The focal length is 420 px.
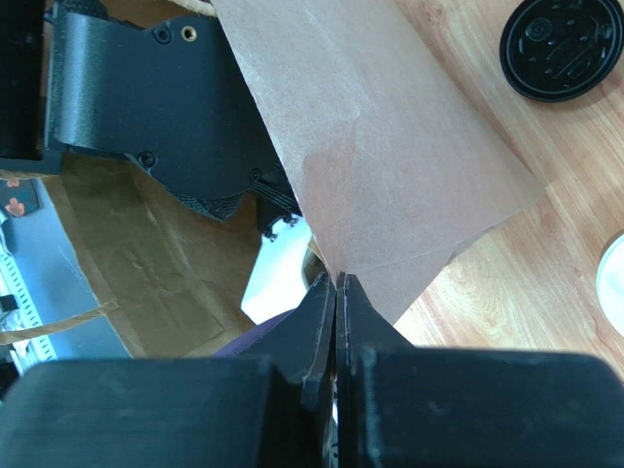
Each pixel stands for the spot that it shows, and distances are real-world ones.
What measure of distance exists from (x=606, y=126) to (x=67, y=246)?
743 millimetres

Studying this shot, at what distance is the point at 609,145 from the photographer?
0.342 metres

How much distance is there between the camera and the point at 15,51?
161mm

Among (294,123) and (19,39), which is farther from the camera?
(19,39)

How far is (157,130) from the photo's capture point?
12.3cm

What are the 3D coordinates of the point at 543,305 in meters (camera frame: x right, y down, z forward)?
(0.217, 0.067, 0.380)

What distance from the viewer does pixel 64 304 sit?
2.345ft

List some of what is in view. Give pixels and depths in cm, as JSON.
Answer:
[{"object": "black lid", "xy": [561, 47], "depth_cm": 33.4}]

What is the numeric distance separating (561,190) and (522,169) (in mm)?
41

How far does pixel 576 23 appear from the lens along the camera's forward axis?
324 mm

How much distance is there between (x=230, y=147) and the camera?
0.439 feet

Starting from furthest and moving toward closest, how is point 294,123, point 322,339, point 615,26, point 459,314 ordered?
1. point 459,314
2. point 615,26
3. point 294,123
4. point 322,339

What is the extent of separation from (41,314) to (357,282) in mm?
792

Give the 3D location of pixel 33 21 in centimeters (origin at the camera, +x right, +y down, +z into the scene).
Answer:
(-10.6, -8.1, 16.4)

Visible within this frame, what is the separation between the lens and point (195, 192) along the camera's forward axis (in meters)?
0.134

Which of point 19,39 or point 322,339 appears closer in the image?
point 322,339

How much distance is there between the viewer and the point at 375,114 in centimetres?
17.4
